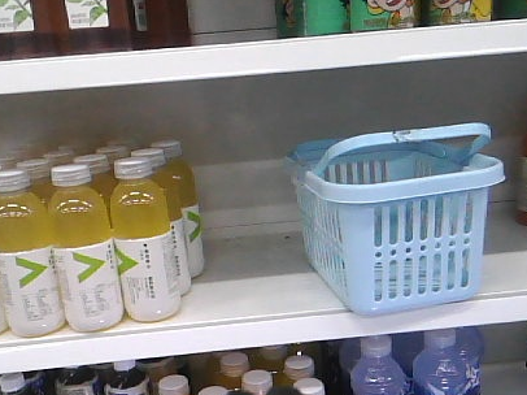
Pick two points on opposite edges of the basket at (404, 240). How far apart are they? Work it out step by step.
Actual size ≈ 19.2 cm
Edge pixels: (391, 132), (413, 306)
Size in pixels = √((413 - 391)² + (306 - 132)²) = 175 px
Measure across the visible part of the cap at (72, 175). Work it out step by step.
Actual size ≈ 4.0 cm
Edge pixels: (51, 175), (90, 175)
Size in pixels = 90 - 51 = 39 px
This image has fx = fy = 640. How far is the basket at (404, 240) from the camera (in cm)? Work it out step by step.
Depth = focal length · actual size / size in pixels = 640 · 19.2 / 175 = 70.2 cm
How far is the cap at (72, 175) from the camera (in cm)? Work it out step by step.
Depth = focal length · actual size / size in pixels = 640 · 4.0 / 39 = 65.6 cm
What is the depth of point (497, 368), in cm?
115.9
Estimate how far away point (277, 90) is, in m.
0.98
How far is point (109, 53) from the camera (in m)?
0.62
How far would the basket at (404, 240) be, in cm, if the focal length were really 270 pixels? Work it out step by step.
Depth = focal length · actual size / size in pixels = 270 · 19.2 / 175 = 29.6 cm
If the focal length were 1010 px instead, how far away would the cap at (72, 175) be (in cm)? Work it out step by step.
Depth = focal length · actual size / size in pixels = 1010 · 4.0 / 39 = 103.6 cm
